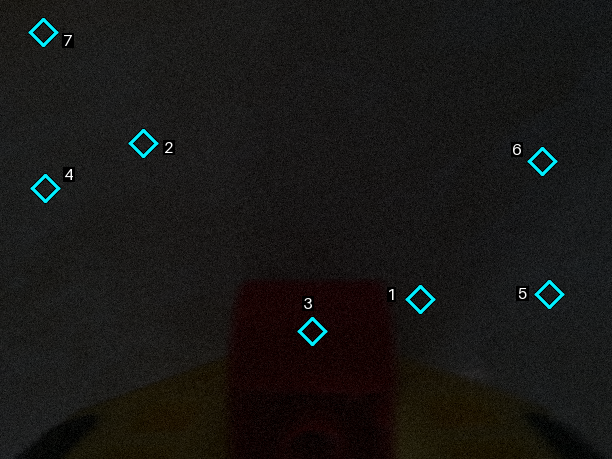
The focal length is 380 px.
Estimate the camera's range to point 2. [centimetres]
9.0
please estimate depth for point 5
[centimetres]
9.3
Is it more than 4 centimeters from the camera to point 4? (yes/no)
yes
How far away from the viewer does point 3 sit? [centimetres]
7.3
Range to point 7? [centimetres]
8.7
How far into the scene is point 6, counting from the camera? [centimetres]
9.0
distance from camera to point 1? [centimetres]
9.3
